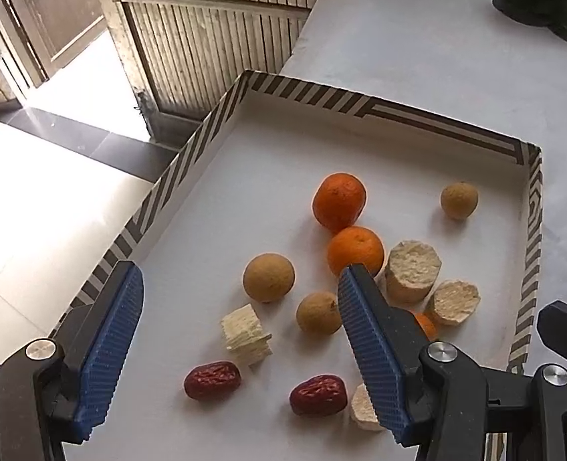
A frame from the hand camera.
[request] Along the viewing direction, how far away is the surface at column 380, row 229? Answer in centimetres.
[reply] Approximately 25.3 cm.
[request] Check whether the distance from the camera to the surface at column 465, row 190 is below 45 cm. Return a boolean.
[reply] True
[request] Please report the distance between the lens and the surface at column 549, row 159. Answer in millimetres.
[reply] Approximately 274 mm.
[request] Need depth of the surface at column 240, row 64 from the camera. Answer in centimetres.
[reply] Approximately 96.7 cm.
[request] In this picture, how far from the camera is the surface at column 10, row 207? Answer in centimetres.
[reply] Approximately 127.3 cm.
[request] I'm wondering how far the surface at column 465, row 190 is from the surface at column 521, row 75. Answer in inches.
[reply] Approximately 7.4 in.
